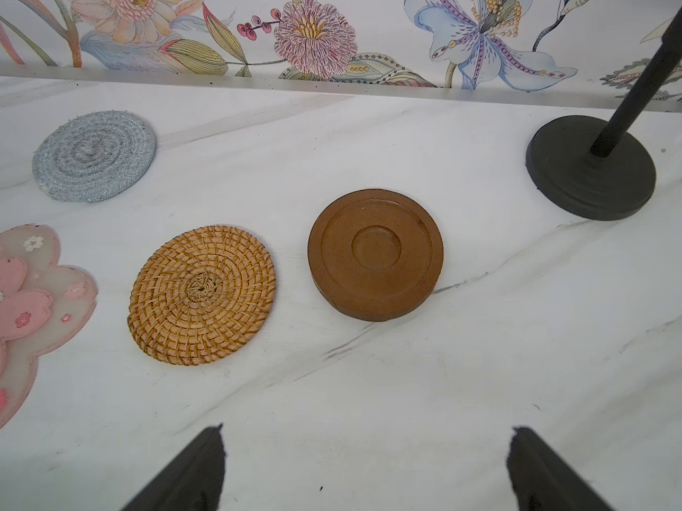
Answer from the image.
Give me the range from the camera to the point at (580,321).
About 10.2 in
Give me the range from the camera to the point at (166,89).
About 15.8 in
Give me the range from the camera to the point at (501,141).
About 13.8 in
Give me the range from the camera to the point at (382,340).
About 10.2 in
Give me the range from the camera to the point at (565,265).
About 11.1 in
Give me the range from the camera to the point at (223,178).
About 13.4 in
